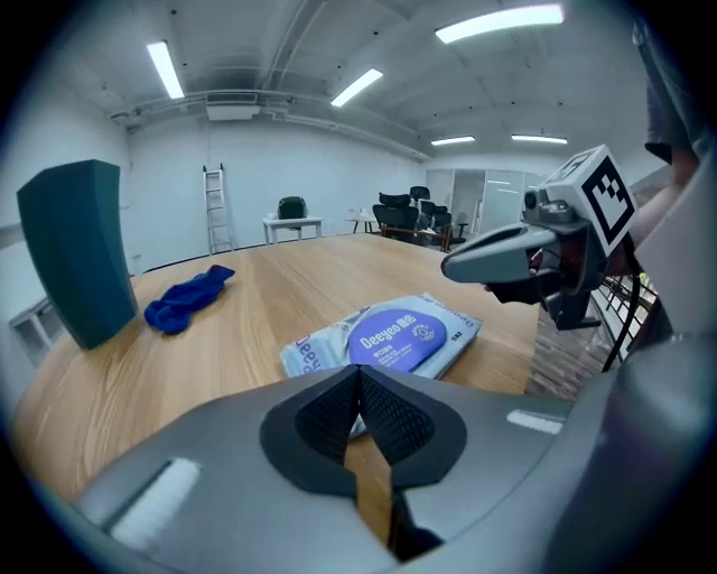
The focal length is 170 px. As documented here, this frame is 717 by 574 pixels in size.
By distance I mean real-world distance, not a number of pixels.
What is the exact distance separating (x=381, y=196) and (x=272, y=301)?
1.74 metres

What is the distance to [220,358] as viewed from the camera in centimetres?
14.8

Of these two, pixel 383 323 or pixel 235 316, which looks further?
pixel 235 316

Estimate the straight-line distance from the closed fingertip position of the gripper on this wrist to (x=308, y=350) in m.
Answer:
0.06

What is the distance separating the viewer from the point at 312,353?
0.14 meters

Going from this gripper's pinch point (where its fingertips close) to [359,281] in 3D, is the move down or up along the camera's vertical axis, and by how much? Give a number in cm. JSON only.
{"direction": "up", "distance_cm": 5.4}

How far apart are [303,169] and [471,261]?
4359mm

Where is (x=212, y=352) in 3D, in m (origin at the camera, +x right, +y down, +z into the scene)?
(-0.169, 0.083, 0.152)

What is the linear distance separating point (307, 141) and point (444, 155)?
4.45 m

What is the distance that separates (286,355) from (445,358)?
148 millimetres

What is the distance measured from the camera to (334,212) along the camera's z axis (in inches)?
164.69

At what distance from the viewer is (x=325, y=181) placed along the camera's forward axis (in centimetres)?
375.7

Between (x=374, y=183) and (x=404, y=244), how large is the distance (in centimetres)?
472.8

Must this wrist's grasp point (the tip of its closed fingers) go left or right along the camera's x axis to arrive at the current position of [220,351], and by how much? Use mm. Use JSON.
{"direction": "left", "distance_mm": 168}

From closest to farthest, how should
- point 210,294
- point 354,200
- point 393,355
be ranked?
point 393,355
point 210,294
point 354,200

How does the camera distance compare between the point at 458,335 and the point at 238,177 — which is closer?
the point at 458,335

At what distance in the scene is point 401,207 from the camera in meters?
1.64

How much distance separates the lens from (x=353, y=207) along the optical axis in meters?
4.45

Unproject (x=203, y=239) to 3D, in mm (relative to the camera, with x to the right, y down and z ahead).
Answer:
(-3143, -873, 2676)

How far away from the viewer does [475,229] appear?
446.1cm

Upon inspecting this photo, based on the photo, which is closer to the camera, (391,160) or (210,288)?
(210,288)

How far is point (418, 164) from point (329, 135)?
3.45 metres

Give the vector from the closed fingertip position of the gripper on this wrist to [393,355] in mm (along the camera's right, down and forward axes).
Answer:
(23, 10, 25)

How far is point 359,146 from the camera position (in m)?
3.84

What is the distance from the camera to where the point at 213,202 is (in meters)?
2.58

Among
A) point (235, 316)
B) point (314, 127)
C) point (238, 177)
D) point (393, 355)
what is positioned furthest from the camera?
point (314, 127)

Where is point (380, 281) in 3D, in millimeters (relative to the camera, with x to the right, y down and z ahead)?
(46, 0, 338)
